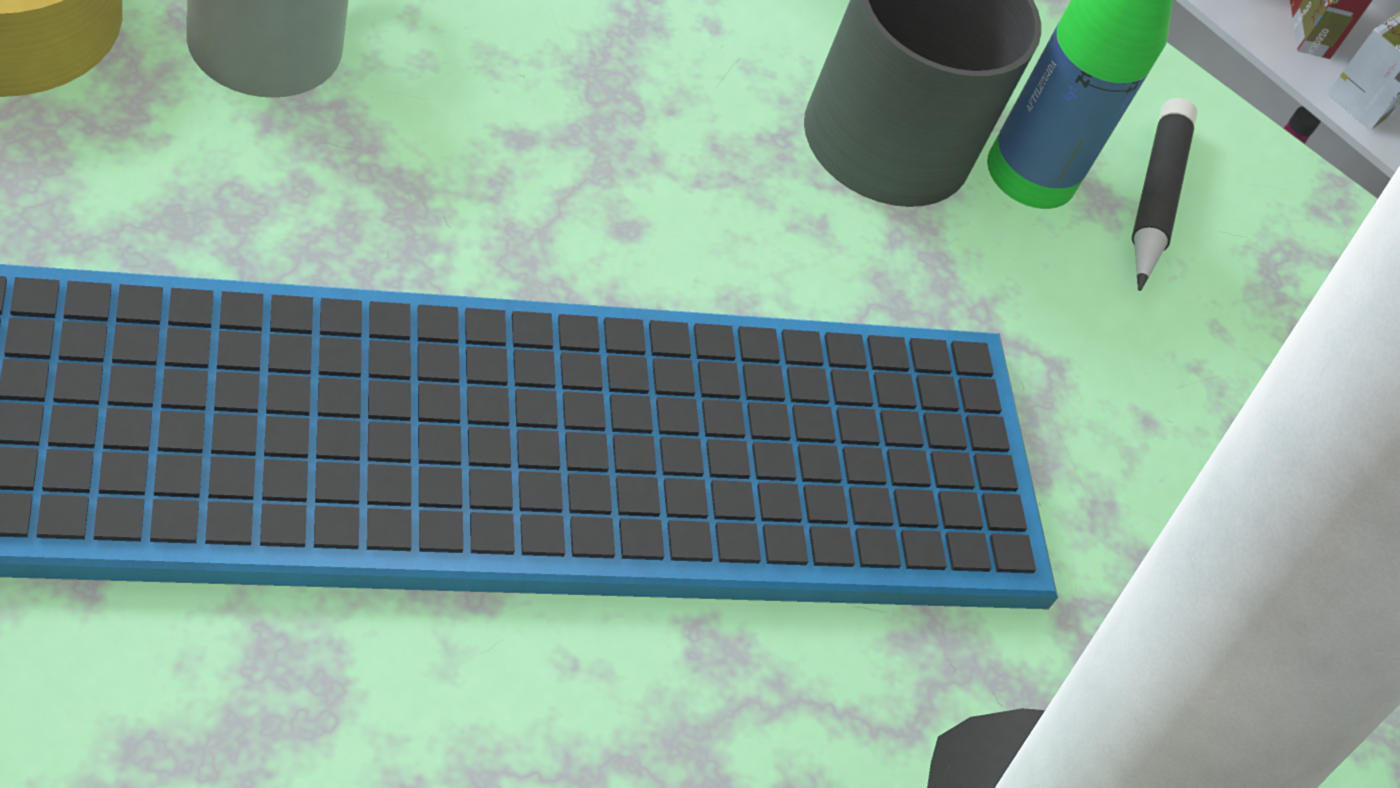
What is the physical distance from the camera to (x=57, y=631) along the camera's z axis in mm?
646

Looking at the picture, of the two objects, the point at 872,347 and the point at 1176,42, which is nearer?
the point at 872,347

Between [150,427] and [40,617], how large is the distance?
0.079 metres

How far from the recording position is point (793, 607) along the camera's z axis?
722mm

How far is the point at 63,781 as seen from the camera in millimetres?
617

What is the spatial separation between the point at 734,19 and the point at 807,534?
29.6cm

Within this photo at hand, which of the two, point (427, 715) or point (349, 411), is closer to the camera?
point (427, 715)

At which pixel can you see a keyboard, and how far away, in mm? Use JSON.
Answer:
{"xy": [503, 447], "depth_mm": 711}

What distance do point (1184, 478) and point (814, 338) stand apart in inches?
6.89

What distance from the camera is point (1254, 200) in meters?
0.915

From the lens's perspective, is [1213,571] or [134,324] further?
[134,324]

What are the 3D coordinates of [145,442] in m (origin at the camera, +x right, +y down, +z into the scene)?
(-0.202, 0.018, 0.676)

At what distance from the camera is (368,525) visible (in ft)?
2.227

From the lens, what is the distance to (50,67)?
2.522ft

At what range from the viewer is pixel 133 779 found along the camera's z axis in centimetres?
62.3

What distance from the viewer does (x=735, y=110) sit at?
0.866 metres

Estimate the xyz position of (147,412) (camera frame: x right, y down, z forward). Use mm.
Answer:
(-204, 7, 684)

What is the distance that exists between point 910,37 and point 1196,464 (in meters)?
0.241
